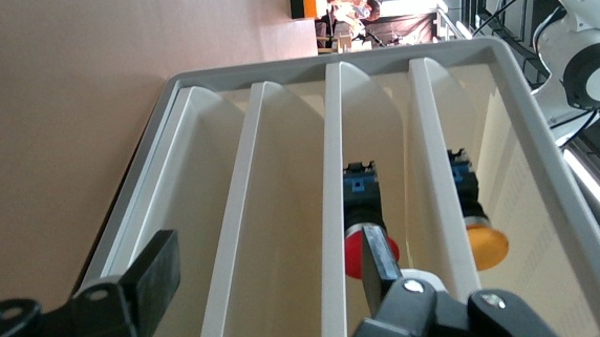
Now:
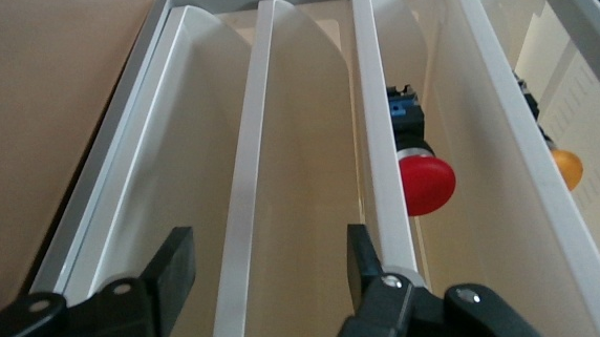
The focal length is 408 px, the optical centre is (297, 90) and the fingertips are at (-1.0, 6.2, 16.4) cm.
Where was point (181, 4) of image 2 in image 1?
[188, 85]
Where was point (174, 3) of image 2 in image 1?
[182, 84]
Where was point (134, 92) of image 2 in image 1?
[147, 163]
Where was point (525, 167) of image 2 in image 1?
[445, 245]
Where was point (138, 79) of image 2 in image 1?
[151, 152]
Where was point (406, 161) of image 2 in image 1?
[357, 233]
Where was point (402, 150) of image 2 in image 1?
[355, 225]
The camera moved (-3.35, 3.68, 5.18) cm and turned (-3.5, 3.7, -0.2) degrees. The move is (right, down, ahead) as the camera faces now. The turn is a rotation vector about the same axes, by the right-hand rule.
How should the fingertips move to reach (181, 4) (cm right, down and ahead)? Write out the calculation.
In image 1: (188, 85)
Lens distortion: small
With the camera's turn undone = (188, 85) rotated by (3.5, -3.7, 0.2) degrees = (159, 59)
Shift in y = 59 - 4 = 55 px
Pixels from centre = 59 - 90 = -31 px
Depth = (focal length × move down - pixels from centre × move ahead) / shift = (408 × 3.68 - (-31) × 5.18) / 55 = (1501.44 - (-160.58)) / 55 = 1662.02 / 55 = 30.2 cm
Right of the camera = (x - centre x) × depth / focal length = (181 - 297) × 30.2 / 408 = -8.6 cm
Down from the camera = (y - centre y) × depth / focal length = (4 - 90) × 30.2 / 408 = -6.4 cm
From the fingertips = (right, down, depth) - fingertips = (-8.6, -6.4, 30.2) - (-1.0, 6.2, 16.4) = (-7.6, -12.6, 13.8) cm
Is that point where the fingertips would close? no
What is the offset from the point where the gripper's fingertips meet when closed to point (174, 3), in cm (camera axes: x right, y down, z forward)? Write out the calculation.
In image 1: (182, 84)
Lens distortion: small
With the camera's turn undone = (182, 84) rotated by (3.5, -3.7, 0.2) degrees = (153, 58)
Shift in y = 58 - 3 = 55 px
Pixels from centre = 58 - 90 = -32 px
Depth = (focal length × move down - pixels from centre × move ahead) / shift = (408 × 3.68 - (-32) × 5.18) / 55 = (1501.44 - (-165.76)) / 55 = 1667.2 / 55 = 30.3 cm
Right of the camera = (x - centre x) × depth / focal length = (174 - 297) × 30.3 / 408 = -9.1 cm
Down from the camera = (y - centre y) × depth / focal length = (3 - 90) × 30.3 / 408 = -6.5 cm
From the fingertips = (right, down, depth) - fingertips = (-9.1, -6.5, 30.3) - (-1.0, 6.2, 16.4) = (-8.1, -12.7, 13.9) cm
Is that point where the fingertips would close? no
